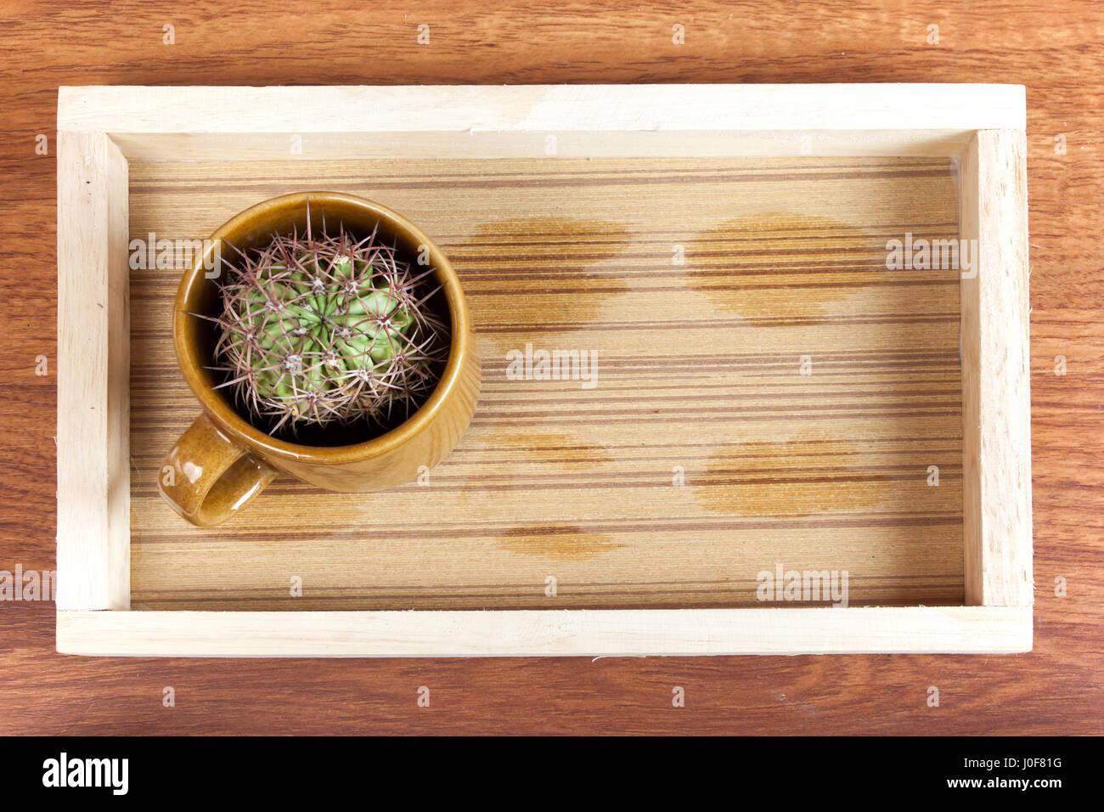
The real width of the mug rim at pixel column 323, row 452 is roughly 7.9 cm.
In the real scene, the light wood tray frame at pixel column 520, row 137 and the wooden tray at pixel column 667, row 417 are separated by 10.1 cm, point to point.
The maximum extent of the wooden tray at pixel column 667, row 417 is roughly 31.2 cm.
From the image, the width of the cactus at pixel column 327, row 331 is estimated at 6.7 cm.
The light wood tray frame at pixel column 520, row 137 lies at roughly 38.2 cm from the camera.
A ruler laid along the light wood tray frame at pixel column 520, row 137 would read about 29.9 cm.
